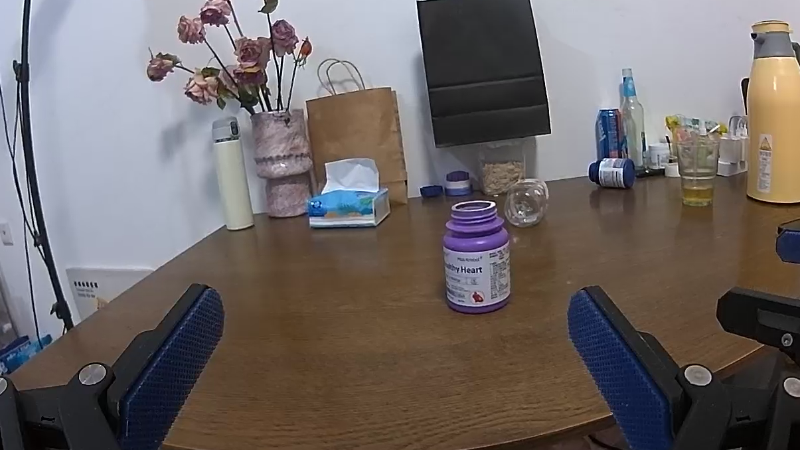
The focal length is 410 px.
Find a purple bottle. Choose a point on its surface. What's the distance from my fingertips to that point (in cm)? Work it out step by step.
Where the fingertips would meet: at (393, 274), depth ≈ 13.1 cm
Purple bottle: at (476, 251), depth ≈ 35.4 cm
Forward = object depth - fingertip depth = 35.4 - 13.1 = 22.3 cm
Right of the fingertips ≈ 7.3 cm
Down from the fingertips ≈ 3.9 cm
Straight-line distance = √(forward² + right² + down²) = √(22.3² + 7.3² + 3.9²) = 23.8 cm
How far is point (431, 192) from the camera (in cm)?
93.5
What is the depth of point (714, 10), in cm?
88.7
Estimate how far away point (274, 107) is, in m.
0.893
